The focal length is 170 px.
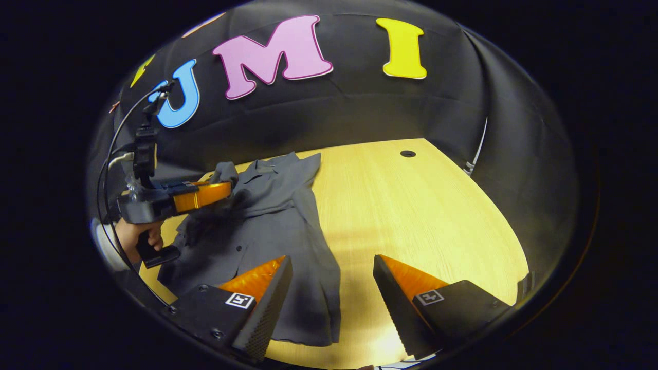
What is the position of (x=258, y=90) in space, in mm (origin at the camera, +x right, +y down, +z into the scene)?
(-231, -362, 406)

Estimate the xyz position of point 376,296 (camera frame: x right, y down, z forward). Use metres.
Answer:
(0.069, 0.183, 0.193)

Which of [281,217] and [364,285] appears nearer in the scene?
[364,285]

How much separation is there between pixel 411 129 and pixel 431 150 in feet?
0.44

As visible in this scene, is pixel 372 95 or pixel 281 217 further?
pixel 372 95

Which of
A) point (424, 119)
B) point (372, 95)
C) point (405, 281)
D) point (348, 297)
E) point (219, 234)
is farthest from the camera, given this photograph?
point (424, 119)

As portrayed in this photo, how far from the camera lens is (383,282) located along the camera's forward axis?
0.347ft

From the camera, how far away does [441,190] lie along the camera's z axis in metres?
0.35

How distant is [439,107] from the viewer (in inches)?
18.49

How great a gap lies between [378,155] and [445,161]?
0.24 metres

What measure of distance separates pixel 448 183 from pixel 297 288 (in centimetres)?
45.0

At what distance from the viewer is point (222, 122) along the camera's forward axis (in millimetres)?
480

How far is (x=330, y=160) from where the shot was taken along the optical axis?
577mm

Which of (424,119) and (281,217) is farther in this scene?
(424,119)

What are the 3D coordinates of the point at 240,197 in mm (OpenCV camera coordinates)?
(-251, 27, 412)

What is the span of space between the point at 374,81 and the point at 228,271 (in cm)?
69.8

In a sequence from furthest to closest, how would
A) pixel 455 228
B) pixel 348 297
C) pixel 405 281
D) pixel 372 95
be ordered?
pixel 372 95
pixel 455 228
pixel 348 297
pixel 405 281

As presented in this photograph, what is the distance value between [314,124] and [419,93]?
0.41 m

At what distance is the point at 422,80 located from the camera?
1.258ft

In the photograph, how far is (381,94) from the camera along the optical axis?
45.4cm

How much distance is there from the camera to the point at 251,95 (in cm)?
41.7

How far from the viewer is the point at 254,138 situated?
22.58 inches

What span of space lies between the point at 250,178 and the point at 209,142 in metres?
0.29
